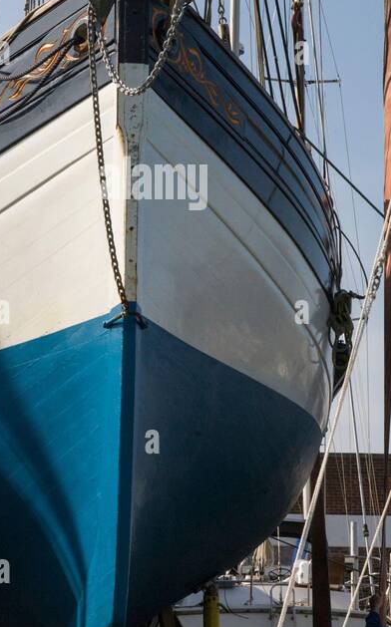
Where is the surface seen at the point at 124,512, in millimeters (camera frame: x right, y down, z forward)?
(-279, 775, 5163)

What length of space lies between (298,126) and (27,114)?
2.65 meters

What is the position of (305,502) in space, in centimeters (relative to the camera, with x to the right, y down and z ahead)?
(106, 182, 1280)

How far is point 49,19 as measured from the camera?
18.9ft

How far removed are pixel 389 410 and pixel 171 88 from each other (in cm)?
230

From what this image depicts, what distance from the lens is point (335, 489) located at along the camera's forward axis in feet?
70.3

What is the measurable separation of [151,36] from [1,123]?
817 mm

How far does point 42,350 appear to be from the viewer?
5452 millimetres

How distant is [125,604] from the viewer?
17.1 feet

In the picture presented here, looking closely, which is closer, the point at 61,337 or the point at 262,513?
the point at 61,337

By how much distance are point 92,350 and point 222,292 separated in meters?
0.72

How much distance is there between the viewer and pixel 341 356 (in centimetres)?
818

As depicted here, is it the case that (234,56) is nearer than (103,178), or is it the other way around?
(103,178)

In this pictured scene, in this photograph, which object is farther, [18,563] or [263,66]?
[263,66]

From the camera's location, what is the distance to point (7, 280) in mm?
5581

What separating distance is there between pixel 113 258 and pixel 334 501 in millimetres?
16884

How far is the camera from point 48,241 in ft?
17.9

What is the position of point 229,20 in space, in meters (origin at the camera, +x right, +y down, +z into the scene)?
(0.36, -3.04, 13.47)

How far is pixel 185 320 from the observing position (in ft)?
17.9

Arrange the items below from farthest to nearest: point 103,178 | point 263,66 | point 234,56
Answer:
point 263,66 > point 234,56 > point 103,178

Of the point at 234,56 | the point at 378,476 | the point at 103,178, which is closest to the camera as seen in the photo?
the point at 103,178

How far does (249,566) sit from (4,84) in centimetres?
915

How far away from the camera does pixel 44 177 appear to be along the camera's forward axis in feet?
18.1
